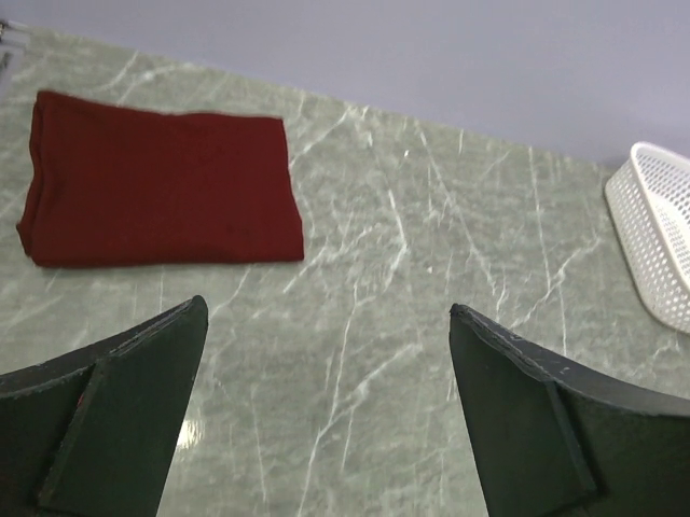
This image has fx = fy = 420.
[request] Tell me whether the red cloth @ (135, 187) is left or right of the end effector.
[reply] left
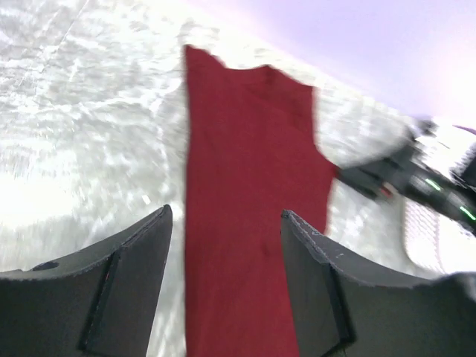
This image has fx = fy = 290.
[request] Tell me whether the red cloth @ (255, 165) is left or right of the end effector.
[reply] right
